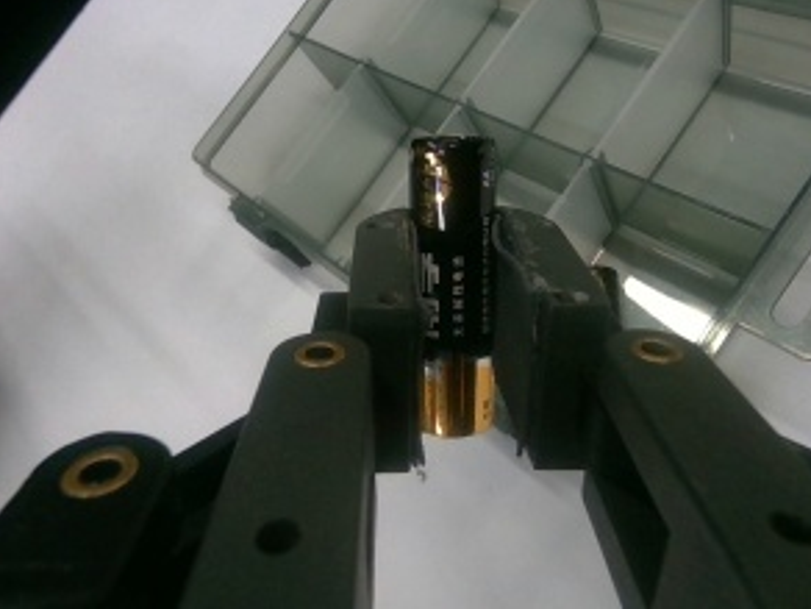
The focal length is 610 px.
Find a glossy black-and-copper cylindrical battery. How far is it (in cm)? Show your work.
Position in the image: (451, 176)
Opposite edges: (452, 137), (452, 435)
Apparent span = 435 - 137 = 298 px
Physical span ≈ 4.5 cm
Depth = focal length * physical span / apparent span = 610 * 4.5 / 298 = 9.2 cm
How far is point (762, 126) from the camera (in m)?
0.185
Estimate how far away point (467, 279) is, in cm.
8.9
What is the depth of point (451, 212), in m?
0.087
